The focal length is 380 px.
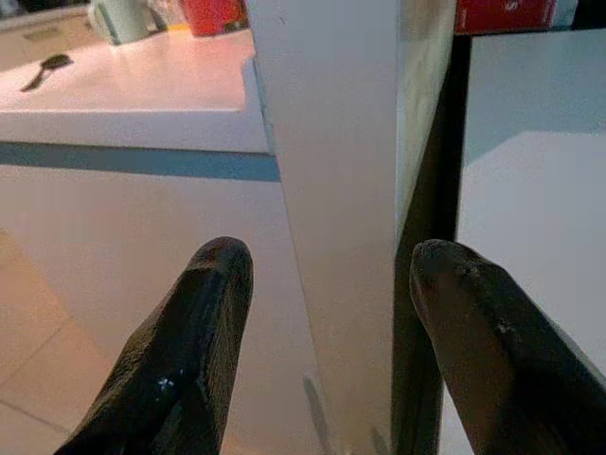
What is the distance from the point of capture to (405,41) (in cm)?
22.8

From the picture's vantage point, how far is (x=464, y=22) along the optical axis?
0.677m

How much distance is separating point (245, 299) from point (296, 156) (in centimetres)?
20.4

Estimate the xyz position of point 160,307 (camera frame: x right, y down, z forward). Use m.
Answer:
(-0.026, 0.015, 0.069)

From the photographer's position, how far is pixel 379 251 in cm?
31.3

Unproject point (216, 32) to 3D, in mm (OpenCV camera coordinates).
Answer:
(-136, -300, 598)

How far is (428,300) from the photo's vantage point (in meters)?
0.094

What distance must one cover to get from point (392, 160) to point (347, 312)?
0.595 ft

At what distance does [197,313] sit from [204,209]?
0.320m

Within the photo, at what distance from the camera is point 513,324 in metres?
0.063

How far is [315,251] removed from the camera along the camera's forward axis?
1.123 ft

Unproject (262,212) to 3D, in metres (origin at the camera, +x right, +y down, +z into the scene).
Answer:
(-0.036, -0.010, 0.343)

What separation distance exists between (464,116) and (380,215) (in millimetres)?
199

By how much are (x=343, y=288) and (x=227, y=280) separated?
0.962 feet

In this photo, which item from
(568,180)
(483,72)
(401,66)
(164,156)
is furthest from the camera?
(483,72)

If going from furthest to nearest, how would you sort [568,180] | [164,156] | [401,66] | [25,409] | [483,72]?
[25,409]
[483,72]
[164,156]
[568,180]
[401,66]

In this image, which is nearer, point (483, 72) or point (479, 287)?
point (479, 287)

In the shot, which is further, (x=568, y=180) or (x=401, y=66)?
(x=568, y=180)

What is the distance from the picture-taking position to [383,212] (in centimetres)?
28.7

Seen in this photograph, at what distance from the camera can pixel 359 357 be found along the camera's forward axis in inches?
16.87

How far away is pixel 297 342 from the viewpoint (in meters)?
0.462

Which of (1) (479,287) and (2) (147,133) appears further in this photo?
(2) (147,133)

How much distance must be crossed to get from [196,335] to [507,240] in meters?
0.227
